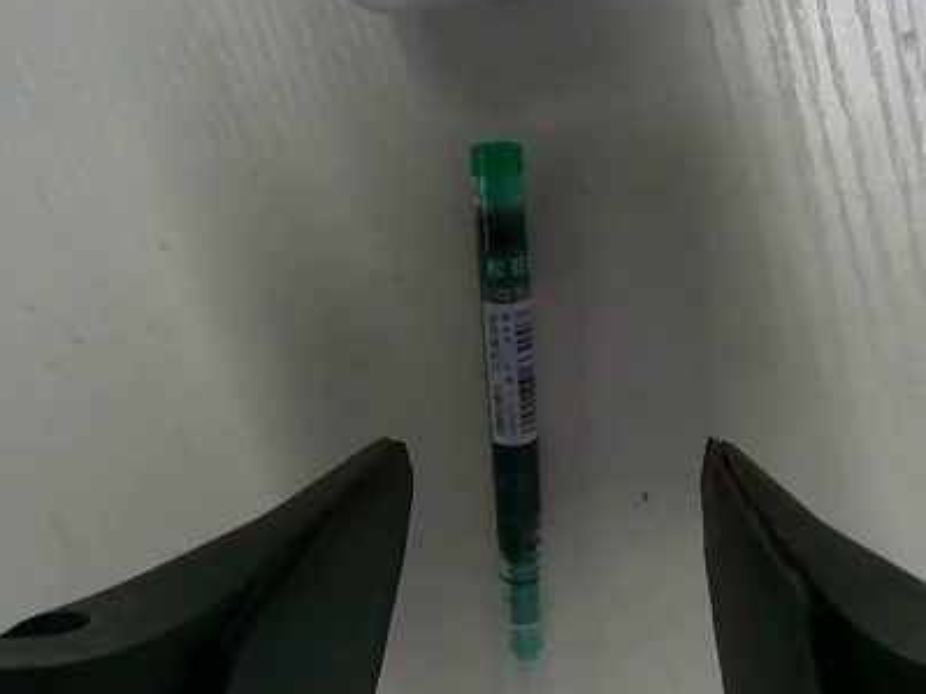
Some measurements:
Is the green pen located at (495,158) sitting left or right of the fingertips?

left

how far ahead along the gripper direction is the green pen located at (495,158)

about 5.0 cm

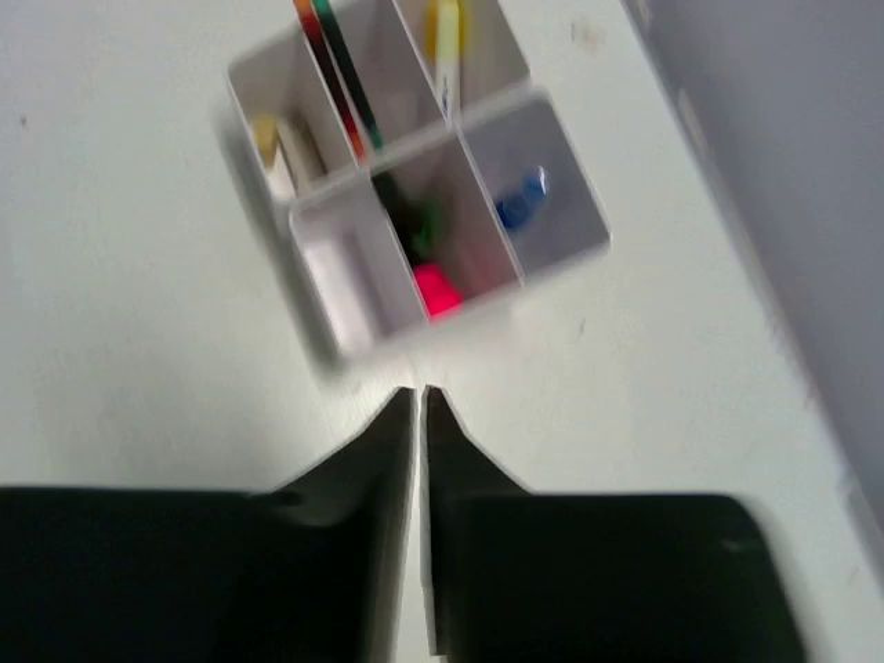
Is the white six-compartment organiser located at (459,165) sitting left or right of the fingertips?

right

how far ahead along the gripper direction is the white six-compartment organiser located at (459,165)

about 18.8 cm

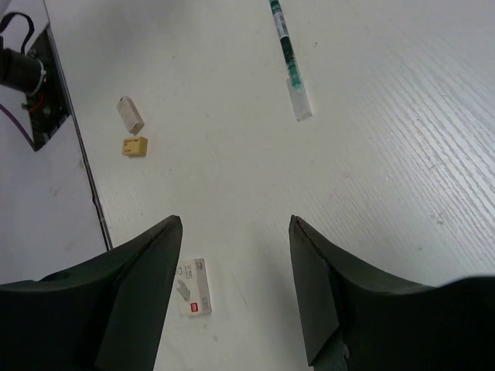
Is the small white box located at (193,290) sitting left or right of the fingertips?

left

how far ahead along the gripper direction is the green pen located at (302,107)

about 15.5 cm

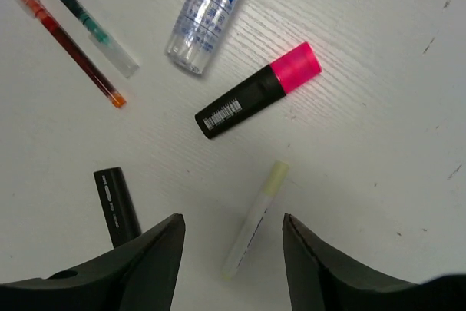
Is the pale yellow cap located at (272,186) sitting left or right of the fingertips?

right

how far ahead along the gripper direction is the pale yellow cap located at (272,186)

about 8.7 cm

